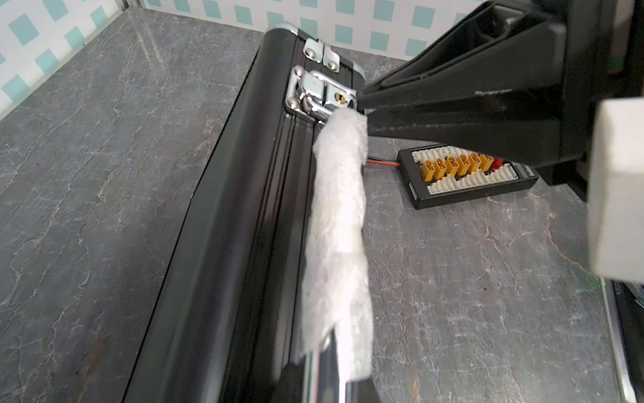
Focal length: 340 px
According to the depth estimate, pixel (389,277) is 32.8 cm from the camera.
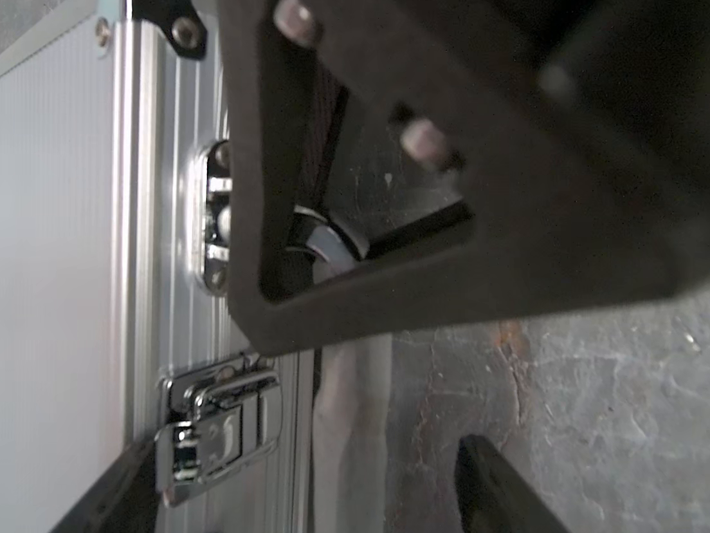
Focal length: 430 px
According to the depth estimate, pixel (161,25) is 8.7 cm from the camera.
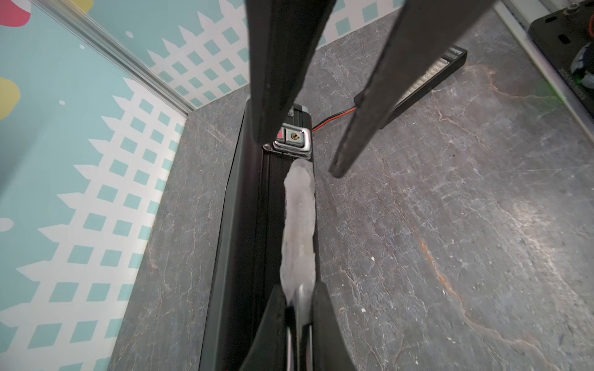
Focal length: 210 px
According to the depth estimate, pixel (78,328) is 37.8 cm from the camera.
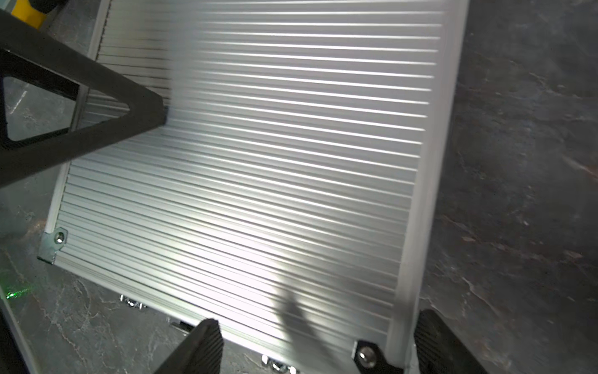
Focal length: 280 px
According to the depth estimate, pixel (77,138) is 12.5 cm from the camera.
